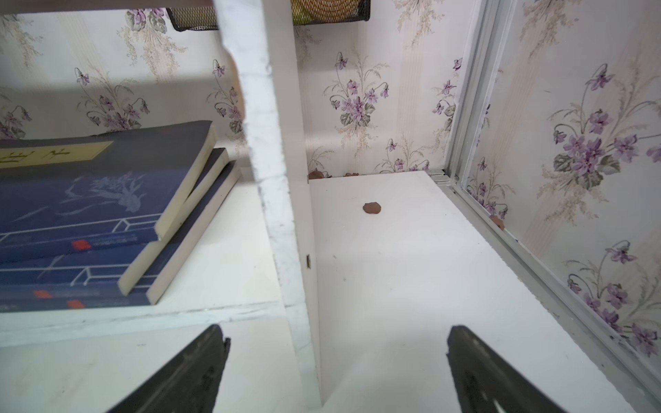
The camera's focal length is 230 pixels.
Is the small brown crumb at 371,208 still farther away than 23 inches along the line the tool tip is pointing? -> nope
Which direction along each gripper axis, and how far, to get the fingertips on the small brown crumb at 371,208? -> right 6.3 centimeters / down 8.5 centimeters / forward 27.6 centimeters
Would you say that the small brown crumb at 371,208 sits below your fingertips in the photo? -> nope
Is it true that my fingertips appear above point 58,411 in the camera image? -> yep
